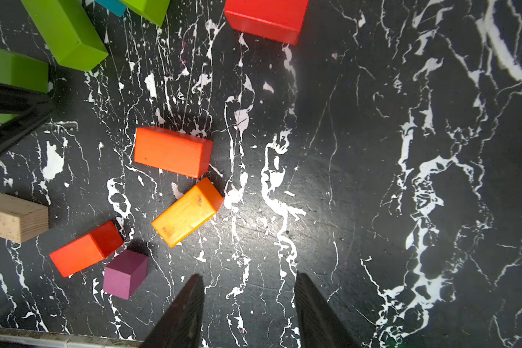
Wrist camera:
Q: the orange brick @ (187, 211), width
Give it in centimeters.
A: 2.9
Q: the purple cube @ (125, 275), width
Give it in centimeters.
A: 4.1
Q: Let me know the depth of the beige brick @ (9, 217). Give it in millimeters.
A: 211
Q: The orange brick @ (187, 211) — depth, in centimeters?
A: 18.4
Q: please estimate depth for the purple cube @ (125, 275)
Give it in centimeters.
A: 20.7
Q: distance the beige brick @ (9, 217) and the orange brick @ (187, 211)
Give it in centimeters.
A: 19.5
